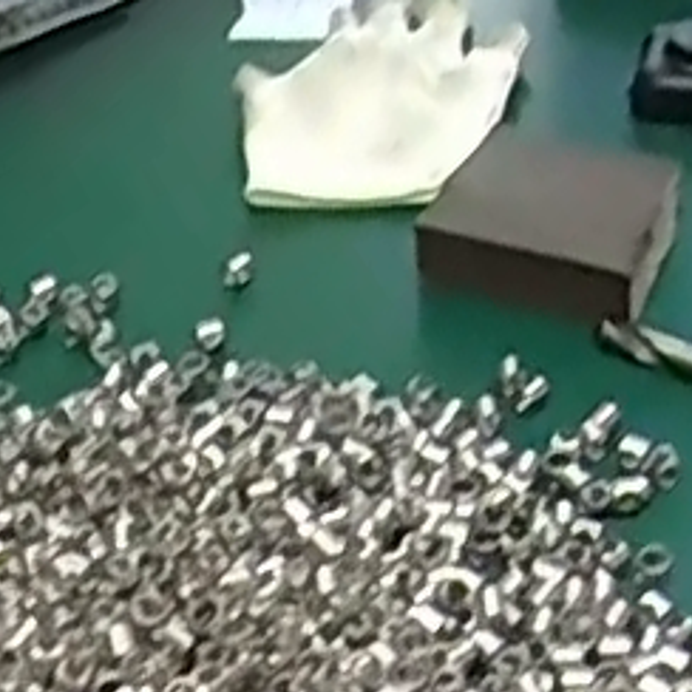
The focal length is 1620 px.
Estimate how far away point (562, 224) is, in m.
0.553
